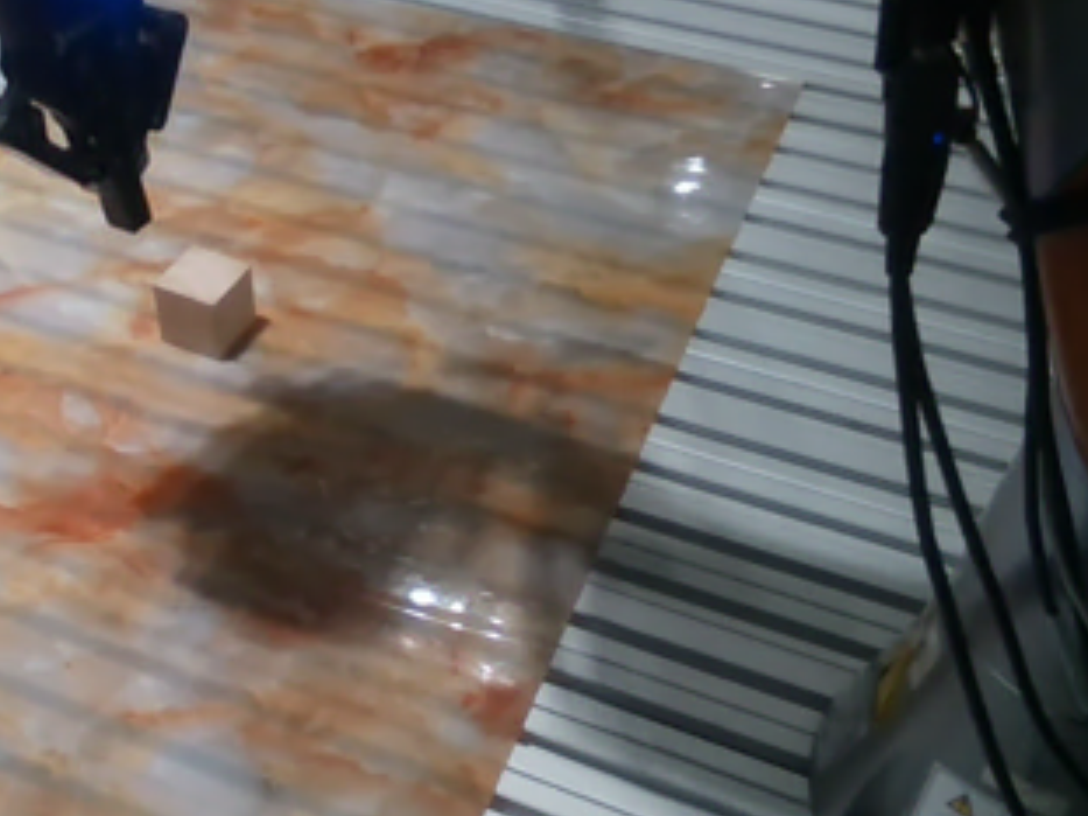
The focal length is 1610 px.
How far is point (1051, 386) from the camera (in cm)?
53.7
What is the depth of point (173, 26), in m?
0.800
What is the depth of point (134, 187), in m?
0.828
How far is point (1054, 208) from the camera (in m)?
0.507
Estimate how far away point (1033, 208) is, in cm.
51.9
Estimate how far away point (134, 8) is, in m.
0.777
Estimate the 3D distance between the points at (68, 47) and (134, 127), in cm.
6.1
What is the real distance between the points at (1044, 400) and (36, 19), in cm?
45.5
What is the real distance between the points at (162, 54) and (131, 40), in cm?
3.5
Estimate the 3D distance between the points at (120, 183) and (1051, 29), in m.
0.459
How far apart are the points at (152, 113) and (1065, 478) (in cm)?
47.2
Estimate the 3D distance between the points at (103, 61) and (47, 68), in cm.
3.5
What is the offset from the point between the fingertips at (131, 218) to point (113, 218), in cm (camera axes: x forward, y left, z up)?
-2.0, 0.6, -0.4
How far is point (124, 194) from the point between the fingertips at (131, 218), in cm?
2.7
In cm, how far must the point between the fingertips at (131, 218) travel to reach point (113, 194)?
2.8
